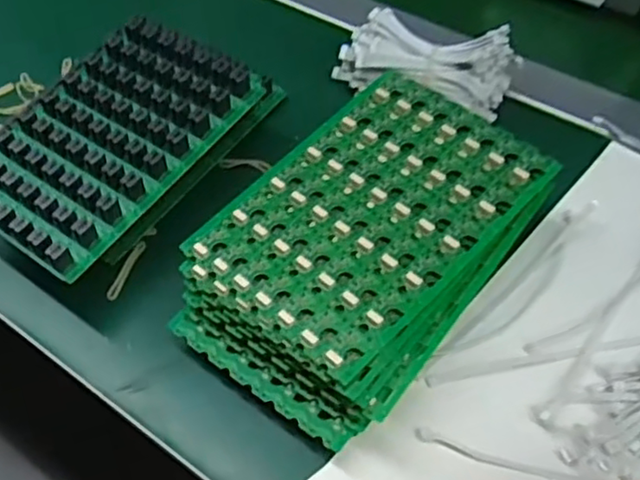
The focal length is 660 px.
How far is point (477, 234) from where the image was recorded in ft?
1.26

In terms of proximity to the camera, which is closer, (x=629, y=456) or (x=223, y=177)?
(x=629, y=456)

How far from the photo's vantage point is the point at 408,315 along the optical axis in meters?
0.35

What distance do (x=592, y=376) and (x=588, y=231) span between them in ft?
0.32

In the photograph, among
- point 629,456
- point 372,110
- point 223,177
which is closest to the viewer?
point 629,456

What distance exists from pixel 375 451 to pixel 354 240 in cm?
11.7

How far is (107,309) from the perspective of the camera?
0.41 meters

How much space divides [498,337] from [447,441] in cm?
7.2

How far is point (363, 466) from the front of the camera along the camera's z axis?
0.36m

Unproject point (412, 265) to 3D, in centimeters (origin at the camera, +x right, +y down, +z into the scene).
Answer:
(4.6, 1.7, 36.7)

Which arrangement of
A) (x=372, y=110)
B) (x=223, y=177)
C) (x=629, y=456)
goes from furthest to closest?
(x=223, y=177) → (x=372, y=110) → (x=629, y=456)

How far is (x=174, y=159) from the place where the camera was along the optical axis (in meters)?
0.42

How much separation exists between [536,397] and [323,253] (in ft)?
0.47

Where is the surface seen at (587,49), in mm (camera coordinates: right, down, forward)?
(205, -146, 602)

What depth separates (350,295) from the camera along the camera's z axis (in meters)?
0.35

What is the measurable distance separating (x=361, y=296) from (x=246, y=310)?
61mm

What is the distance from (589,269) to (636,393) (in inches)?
3.24

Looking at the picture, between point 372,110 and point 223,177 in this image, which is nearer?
point 372,110

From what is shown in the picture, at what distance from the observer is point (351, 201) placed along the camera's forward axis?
1.279ft

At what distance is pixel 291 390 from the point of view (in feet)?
1.17

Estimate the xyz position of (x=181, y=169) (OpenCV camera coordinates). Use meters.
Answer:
(-0.091, -0.043, 0.419)

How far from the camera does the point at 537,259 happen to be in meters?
0.44
